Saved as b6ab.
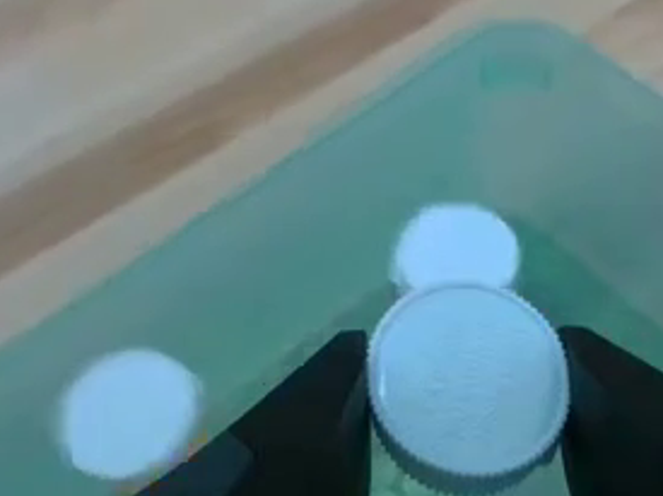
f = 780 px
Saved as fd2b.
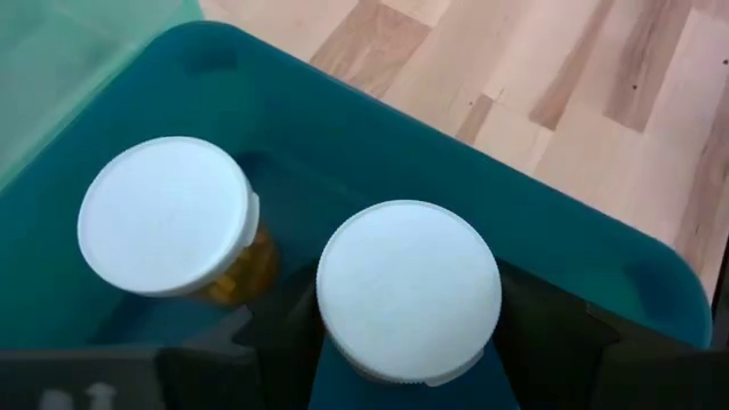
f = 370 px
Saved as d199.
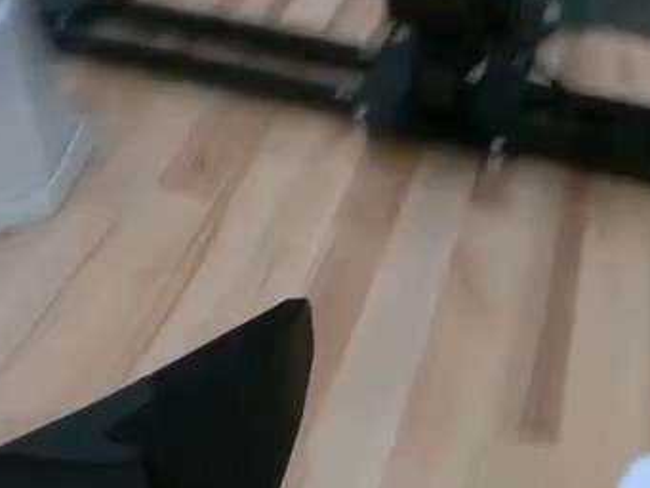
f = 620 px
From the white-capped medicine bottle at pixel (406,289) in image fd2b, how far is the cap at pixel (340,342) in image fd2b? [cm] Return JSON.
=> {"estimate_cm": 2.0}
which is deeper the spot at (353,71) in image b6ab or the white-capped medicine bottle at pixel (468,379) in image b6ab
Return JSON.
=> {"estimate": "spot at (353,71) in image b6ab"}
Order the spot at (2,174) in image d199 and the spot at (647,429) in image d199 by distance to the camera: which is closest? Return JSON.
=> {"estimate": "spot at (647,429) in image d199"}
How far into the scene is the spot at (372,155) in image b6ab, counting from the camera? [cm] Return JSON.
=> {"estimate_cm": 27.1}
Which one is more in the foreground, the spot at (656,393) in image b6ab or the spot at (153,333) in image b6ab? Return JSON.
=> {"estimate": "spot at (656,393) in image b6ab"}
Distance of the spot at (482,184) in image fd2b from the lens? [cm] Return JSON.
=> {"estimate_cm": 13.1}
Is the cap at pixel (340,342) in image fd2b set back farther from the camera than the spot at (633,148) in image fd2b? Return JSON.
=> {"estimate": false}
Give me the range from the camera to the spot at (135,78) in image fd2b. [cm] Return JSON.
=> {"estimate_cm": 12.0}
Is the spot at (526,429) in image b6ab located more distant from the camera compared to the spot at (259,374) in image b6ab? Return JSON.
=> {"estimate": false}
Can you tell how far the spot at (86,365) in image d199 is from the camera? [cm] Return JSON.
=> {"estimate_cm": 39.2}
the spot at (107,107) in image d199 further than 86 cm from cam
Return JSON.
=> {"estimate": false}
